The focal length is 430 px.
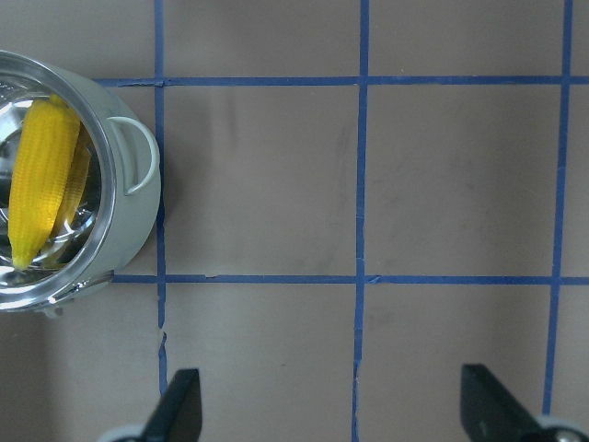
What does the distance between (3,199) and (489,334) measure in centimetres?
59.3

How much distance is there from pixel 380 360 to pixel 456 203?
0.214 meters

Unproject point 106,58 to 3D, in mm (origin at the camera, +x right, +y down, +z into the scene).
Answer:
(-223, -193, 502)

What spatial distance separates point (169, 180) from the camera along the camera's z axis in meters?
0.515

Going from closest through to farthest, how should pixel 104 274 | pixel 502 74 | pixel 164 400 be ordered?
pixel 164 400, pixel 104 274, pixel 502 74

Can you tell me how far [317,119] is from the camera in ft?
1.654

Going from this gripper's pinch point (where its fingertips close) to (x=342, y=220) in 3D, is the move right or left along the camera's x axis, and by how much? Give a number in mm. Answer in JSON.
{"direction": "right", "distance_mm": 44}

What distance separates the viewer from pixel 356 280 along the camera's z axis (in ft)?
1.712

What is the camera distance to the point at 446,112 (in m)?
0.499

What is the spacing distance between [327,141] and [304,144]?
2.7cm

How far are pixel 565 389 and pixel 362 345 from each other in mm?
260

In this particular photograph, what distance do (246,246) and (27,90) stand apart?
28.4cm

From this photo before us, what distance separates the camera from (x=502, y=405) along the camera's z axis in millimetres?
117

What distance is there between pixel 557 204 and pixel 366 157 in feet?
0.766

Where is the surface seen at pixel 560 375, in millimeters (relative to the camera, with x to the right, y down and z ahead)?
(328, 190, 528)

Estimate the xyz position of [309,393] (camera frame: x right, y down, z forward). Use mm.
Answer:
(18, 215, 537)

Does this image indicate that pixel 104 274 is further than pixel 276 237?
No

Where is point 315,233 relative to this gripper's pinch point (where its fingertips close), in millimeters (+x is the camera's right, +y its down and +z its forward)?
(11, -45, 357)

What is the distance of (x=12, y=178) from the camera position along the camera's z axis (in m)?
0.432

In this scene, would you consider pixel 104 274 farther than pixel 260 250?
No

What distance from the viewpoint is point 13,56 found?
0.377 m

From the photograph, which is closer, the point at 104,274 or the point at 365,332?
the point at 104,274

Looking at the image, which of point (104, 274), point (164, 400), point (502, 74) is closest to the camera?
point (164, 400)

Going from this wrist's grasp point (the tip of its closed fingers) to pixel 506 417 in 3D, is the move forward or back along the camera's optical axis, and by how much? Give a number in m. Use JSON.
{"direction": "back", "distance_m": 0.047}

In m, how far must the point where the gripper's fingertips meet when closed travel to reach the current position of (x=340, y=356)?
0.389

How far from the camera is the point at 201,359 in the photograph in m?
0.536

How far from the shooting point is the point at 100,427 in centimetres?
54.8
